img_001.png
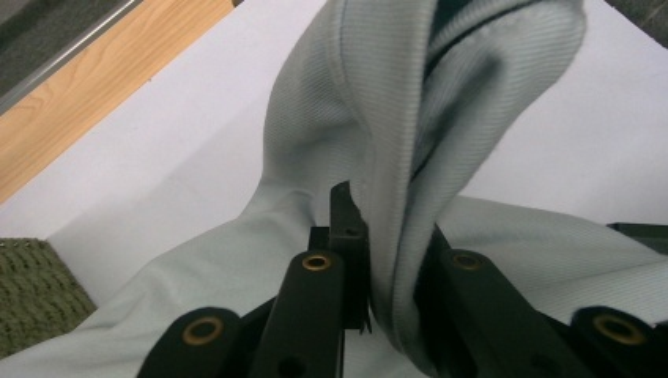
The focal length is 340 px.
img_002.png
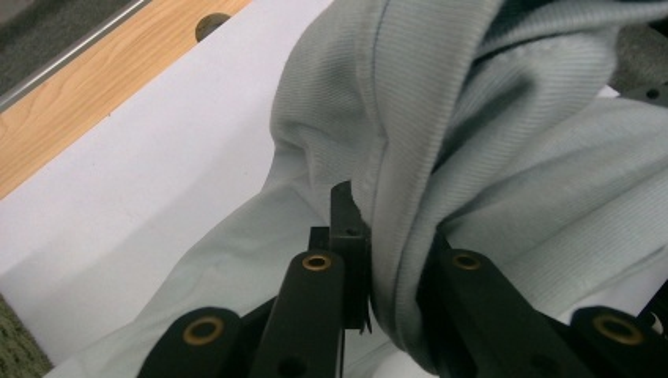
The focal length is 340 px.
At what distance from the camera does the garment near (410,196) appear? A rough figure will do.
3 in
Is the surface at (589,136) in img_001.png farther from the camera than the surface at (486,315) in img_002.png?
yes
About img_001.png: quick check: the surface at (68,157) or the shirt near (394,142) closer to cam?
the shirt near (394,142)
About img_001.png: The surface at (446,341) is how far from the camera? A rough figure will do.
3 in
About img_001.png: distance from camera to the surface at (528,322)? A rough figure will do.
2 in
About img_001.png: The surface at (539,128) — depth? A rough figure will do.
13 in
